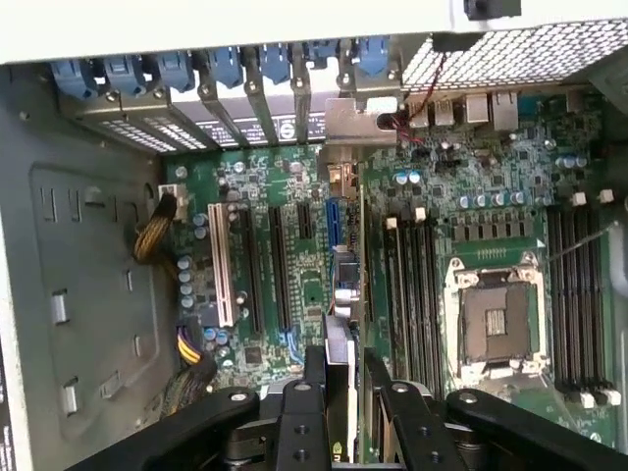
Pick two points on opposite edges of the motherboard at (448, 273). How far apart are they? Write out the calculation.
True span ≈ 31.9 cm
Endpoints: (177, 282), (608, 269)
Span in the image = √((608 - 177)² + (282 - 269)²) = 431 px
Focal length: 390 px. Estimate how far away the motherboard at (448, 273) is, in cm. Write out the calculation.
Distance from the camera = focal length · true span / span in the image = 390 · 31.9 / 431 = 28.9 cm
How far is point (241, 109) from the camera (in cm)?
18.6
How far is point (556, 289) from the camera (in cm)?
28.3
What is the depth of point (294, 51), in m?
0.163
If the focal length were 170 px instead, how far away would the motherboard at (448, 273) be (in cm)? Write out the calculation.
Distance from the camera = focal length · true span / span in the image = 170 · 31.9 / 431 = 12.6 cm
